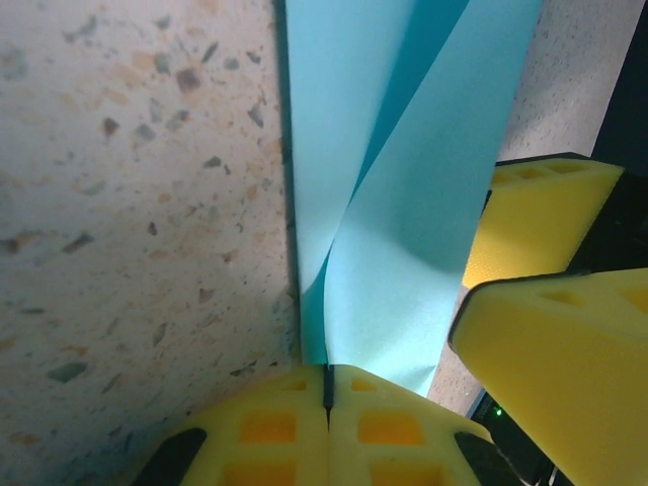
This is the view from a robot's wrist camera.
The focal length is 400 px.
pixel <170, 426> further than 100 millimeters from cam
Yes or no?
No

Please report the distance between the lens and pixel <432, 199>. Roughly is fine. Tell me briefly.
About 96 millimeters from the camera.

For this image, is the paper at <405, 203> less than 200 millimeters away from the camera? Yes or no?
Yes

Would pixel <571, 93> be farther from the viewpoint than pixel <506, 452>? Yes or no?
No

Distance from pixel <199, 34> to pixel <315, 119>? Roughly is fine. Tell me briefly.
Approximately 24 millimeters.

